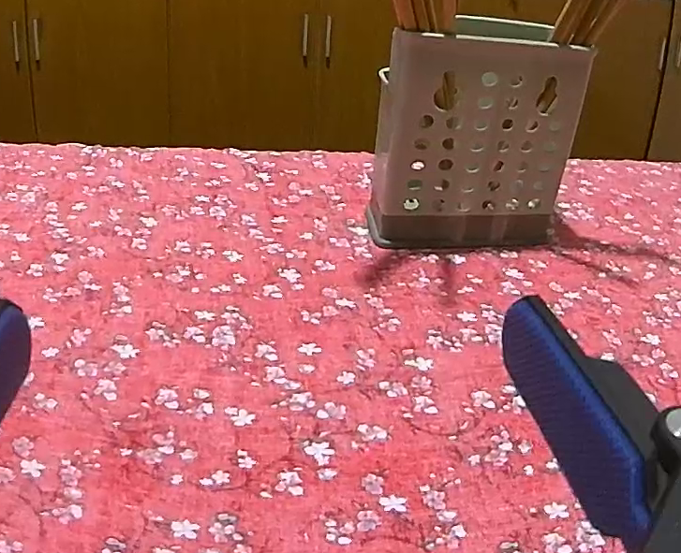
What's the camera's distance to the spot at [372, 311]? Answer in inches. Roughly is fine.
13 inches
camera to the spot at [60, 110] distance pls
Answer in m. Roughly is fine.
1.34 metres
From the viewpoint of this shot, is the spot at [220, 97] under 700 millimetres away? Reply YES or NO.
NO
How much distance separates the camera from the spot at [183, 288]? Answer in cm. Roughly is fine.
32 centimetres
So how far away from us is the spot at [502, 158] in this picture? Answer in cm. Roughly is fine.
35 centimetres
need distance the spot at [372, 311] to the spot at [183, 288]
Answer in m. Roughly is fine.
0.11 metres
